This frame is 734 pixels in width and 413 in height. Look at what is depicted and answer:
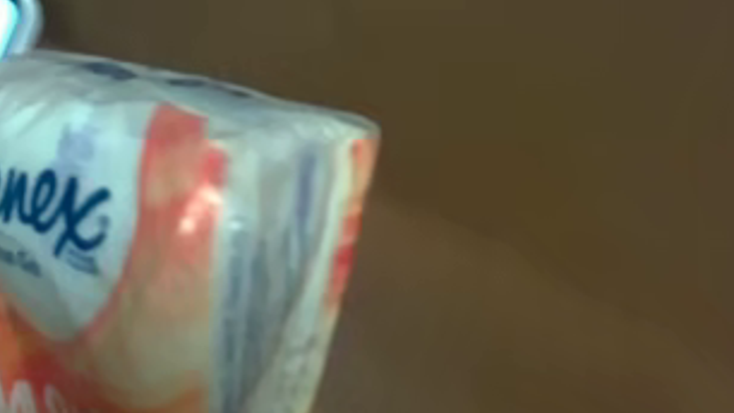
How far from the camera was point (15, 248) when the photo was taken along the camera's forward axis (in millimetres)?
71

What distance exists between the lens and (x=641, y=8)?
1.457ft

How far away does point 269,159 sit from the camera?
0.07 metres

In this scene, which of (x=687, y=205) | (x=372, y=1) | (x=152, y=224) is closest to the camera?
(x=152, y=224)

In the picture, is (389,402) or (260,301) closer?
(260,301)

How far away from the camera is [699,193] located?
55.0 centimetres

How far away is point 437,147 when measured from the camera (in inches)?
21.93

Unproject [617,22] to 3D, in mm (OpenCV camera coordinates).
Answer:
(128, -96, 454)

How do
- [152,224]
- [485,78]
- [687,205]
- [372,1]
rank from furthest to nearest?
[687,205] → [485,78] → [372,1] → [152,224]

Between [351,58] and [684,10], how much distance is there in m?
0.18

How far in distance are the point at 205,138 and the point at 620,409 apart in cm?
53.5

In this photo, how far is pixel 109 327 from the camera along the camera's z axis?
0.07 meters

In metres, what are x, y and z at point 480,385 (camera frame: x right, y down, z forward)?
(0.071, 0.116, 0.522)

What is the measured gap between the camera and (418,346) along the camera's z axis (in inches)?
20.35

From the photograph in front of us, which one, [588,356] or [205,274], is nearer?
[205,274]

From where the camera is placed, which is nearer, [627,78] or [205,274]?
[205,274]

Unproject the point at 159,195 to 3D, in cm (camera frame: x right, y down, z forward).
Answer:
(-1.9, -0.1, 6.8)

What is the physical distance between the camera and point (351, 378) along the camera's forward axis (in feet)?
1.60

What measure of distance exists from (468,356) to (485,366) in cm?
1.3

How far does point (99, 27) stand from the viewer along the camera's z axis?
1.727 feet

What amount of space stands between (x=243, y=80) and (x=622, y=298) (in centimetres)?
31.0

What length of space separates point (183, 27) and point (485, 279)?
0.27m

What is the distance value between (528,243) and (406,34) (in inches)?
7.42
